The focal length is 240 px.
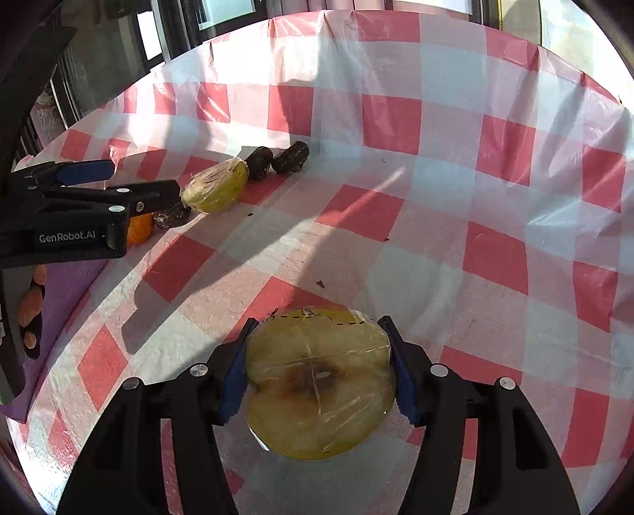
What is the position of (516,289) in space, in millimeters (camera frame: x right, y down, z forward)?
(134, 18, 124)

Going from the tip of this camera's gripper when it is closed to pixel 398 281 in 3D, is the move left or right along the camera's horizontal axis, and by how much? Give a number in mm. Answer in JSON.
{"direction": "right", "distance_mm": 47}

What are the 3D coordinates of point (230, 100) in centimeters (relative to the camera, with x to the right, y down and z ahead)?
(-10.4, -19.2, 22.7)

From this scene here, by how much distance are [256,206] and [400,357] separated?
0.172 metres

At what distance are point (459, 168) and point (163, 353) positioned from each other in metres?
0.274

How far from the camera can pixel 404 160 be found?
205 millimetres

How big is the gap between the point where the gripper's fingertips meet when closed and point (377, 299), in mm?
37

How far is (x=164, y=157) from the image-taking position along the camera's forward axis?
29.1cm

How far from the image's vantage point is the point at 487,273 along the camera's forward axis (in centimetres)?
13.6

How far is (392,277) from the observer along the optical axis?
145 mm

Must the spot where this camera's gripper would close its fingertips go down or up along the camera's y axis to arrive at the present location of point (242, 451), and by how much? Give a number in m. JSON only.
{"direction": "down", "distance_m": 0.056}

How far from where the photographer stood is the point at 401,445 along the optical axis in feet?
0.278

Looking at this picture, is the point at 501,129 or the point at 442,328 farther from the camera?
the point at 501,129

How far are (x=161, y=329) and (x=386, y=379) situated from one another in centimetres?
14.3

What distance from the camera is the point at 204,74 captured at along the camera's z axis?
0.207 m

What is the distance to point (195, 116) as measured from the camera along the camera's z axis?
0.254 metres

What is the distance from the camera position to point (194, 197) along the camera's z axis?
0.181 meters

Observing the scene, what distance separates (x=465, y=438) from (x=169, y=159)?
43.3cm

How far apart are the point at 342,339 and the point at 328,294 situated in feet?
0.174

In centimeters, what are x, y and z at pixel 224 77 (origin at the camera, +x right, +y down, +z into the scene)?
(-10.8, -21.4, 20.5)

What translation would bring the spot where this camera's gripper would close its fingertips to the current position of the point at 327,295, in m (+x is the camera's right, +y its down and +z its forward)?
(0.004, -0.018, 0.013)

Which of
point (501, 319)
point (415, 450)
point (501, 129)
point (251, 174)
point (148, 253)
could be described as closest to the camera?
point (415, 450)

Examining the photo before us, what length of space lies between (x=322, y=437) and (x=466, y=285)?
12.1cm

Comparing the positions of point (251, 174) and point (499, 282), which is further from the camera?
point (251, 174)

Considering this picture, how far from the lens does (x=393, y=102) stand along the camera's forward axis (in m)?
0.176

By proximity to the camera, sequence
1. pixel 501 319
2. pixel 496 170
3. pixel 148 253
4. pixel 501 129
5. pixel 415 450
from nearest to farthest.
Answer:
pixel 415 450
pixel 501 319
pixel 501 129
pixel 496 170
pixel 148 253

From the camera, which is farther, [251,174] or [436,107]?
[251,174]
